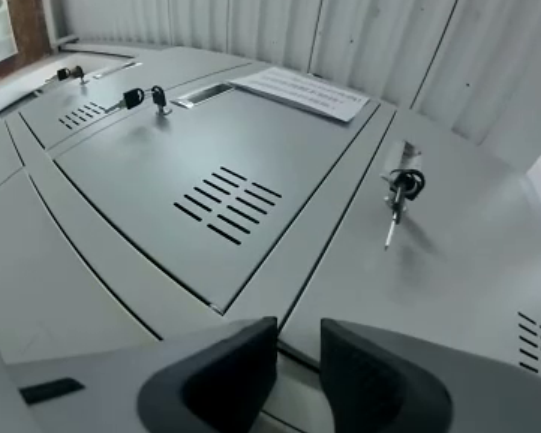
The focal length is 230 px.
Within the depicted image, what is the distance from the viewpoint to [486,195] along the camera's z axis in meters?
0.213

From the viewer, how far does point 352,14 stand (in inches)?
38.04

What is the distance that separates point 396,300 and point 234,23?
78.08 inches

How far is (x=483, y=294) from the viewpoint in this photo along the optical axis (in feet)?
0.427

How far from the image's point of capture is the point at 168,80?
0.346 metres

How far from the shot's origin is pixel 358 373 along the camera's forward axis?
74 mm

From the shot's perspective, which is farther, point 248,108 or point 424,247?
point 248,108

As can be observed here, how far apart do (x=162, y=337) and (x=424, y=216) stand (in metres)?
0.224

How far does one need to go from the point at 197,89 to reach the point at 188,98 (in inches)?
1.48

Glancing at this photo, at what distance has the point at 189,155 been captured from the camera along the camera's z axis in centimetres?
21.3

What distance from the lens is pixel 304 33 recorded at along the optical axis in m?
1.190

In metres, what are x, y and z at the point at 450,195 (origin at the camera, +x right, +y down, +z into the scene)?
(0.200, -0.023, 0.204)

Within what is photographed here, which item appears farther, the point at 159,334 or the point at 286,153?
the point at 286,153

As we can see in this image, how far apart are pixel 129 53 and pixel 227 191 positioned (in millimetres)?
2735

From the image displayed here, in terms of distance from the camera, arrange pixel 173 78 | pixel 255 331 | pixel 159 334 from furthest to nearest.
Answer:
pixel 173 78, pixel 159 334, pixel 255 331

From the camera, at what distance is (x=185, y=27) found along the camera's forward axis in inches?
63.66

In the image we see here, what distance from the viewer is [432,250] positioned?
157mm

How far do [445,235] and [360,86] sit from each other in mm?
1416

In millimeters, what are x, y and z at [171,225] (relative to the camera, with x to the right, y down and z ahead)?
(-71, 7, 159)

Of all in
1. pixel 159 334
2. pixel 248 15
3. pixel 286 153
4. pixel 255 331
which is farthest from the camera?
pixel 248 15

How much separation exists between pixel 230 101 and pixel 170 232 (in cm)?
22.4

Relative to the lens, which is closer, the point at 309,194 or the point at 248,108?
the point at 309,194

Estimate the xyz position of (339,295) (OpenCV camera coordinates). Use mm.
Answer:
(42, 50, 133)
